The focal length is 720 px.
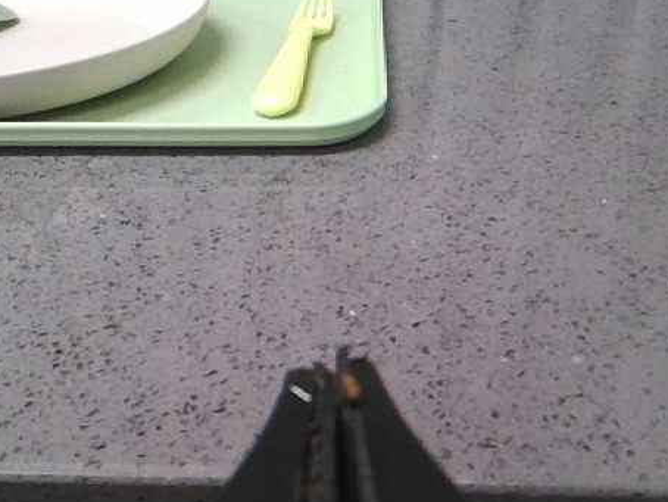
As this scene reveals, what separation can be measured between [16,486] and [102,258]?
0.298 ft

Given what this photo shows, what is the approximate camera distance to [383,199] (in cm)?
27.8

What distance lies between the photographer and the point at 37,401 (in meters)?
0.197

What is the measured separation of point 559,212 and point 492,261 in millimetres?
42

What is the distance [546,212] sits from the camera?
0.881 feet

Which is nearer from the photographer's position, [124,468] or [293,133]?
[124,468]

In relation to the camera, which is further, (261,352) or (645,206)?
(645,206)

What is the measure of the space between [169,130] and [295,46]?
0.115 metres

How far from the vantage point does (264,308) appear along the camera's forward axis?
0.227 meters

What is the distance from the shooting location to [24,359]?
0.211 m

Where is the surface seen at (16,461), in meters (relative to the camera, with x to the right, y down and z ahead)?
(-0.079, 0.052, 0.181)

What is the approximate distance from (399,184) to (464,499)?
0.711ft

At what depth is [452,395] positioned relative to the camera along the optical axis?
0.643 ft

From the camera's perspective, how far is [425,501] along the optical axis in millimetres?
76

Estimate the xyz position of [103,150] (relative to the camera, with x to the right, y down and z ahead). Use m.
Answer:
(-0.102, -0.044, 0.318)

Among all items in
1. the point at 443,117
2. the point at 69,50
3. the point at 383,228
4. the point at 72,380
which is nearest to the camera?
the point at 72,380

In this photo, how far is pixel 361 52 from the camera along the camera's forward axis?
1.328ft

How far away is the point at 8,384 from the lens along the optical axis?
0.203 meters

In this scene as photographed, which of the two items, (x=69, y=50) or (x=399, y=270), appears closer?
(x=399, y=270)

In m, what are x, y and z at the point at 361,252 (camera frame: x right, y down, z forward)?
(0.009, 0.000, 0.251)

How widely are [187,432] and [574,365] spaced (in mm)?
106

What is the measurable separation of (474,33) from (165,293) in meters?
0.283

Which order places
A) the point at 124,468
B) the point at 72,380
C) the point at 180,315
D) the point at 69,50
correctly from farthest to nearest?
the point at 69,50 > the point at 180,315 > the point at 72,380 > the point at 124,468
